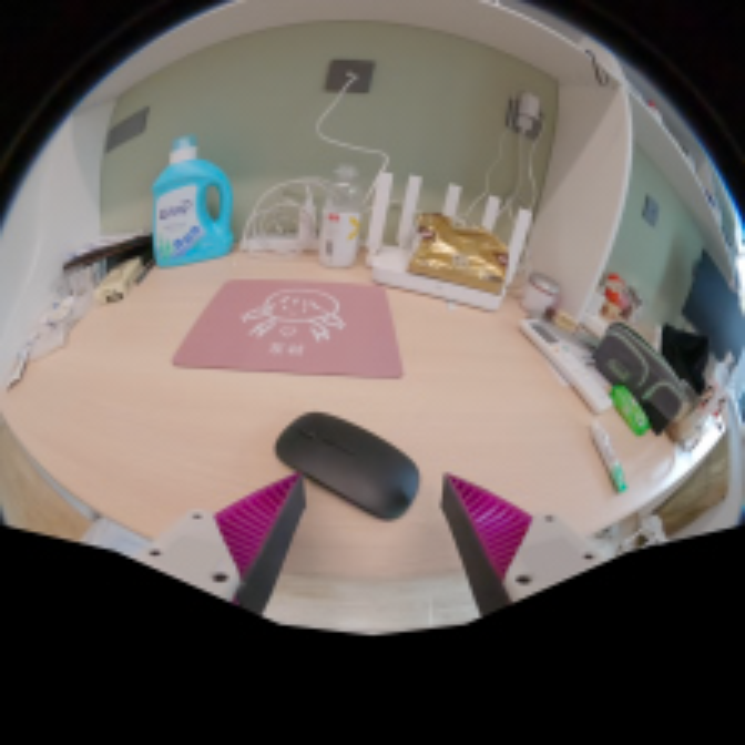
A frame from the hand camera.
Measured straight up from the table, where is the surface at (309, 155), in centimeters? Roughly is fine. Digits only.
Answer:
20
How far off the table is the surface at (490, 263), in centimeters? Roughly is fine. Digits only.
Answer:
8
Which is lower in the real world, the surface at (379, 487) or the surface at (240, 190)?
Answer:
surface at (379, 487)
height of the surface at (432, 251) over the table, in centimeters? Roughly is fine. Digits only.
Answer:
7
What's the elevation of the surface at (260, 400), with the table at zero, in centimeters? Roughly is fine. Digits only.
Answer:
0
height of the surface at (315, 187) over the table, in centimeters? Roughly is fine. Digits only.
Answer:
13
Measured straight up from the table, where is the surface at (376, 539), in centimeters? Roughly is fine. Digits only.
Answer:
0
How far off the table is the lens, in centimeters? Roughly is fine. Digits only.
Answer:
20
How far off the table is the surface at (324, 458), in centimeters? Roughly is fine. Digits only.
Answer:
2
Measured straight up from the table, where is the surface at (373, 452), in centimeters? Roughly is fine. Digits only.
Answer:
2
